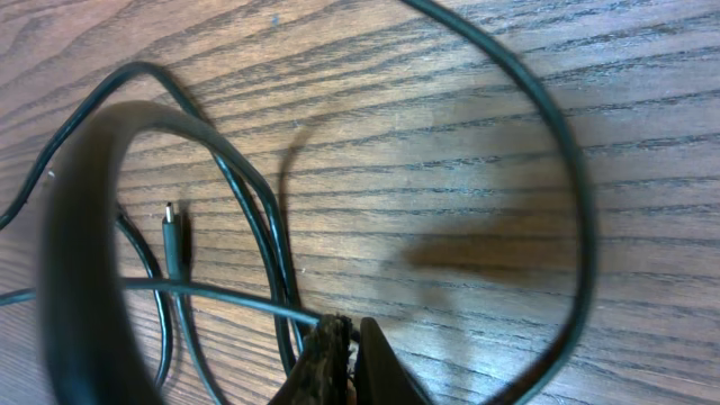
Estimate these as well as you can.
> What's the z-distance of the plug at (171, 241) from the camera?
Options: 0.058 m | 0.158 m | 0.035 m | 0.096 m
0.158 m
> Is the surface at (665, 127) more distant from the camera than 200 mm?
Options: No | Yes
No
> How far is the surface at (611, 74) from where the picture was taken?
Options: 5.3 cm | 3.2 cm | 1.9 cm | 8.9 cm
8.9 cm
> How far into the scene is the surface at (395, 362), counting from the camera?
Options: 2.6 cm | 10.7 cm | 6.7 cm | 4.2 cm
6.7 cm
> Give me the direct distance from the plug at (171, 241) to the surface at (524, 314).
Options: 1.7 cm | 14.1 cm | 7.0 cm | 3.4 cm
14.1 cm
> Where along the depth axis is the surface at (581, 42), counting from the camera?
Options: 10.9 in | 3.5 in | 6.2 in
3.5 in
